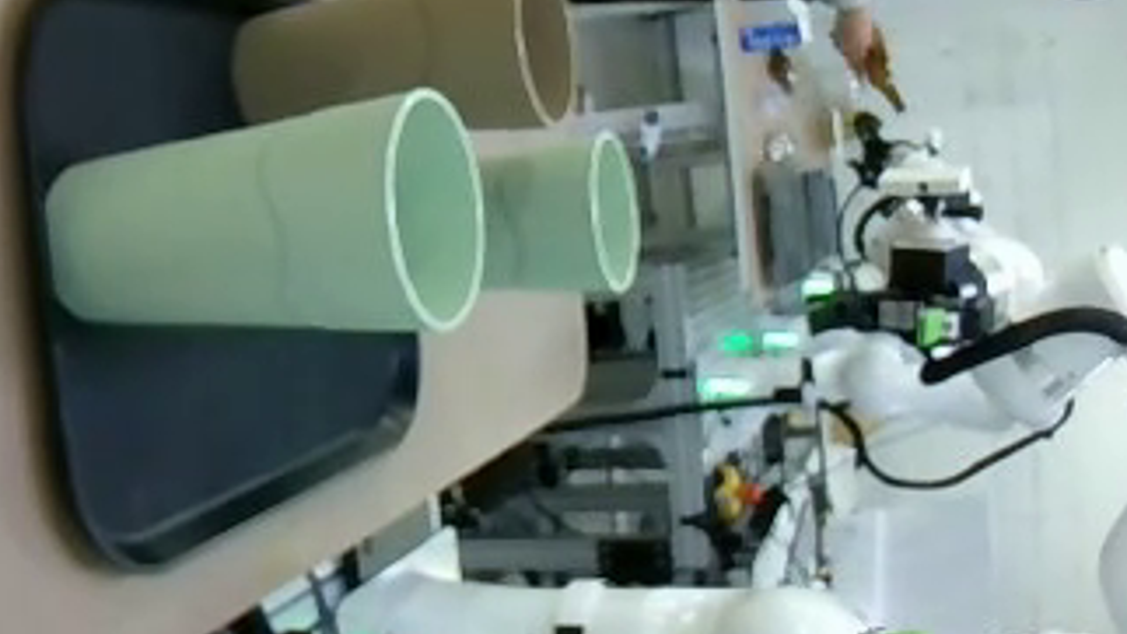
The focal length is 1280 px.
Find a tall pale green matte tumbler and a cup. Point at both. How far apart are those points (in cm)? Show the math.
Tall pale green matte tumbler: pixel (337, 215), depth ≈ 42.9 cm
Cup: pixel (477, 36), depth ≈ 57.3 cm
Difference across the image ≈ 9.5 cm
Depth difference = 57.3 - 42.9 = 14.4 cm
Distance = sqrt(difference across the image^2 + depth difference^2) = sqrt(9.5^2 + 14.4^2) = 17.3 cm
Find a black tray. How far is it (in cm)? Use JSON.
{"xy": [183, 432], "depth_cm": 56.7}
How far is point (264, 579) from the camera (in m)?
0.622
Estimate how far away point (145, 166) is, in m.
0.480
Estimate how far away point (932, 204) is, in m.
1.004
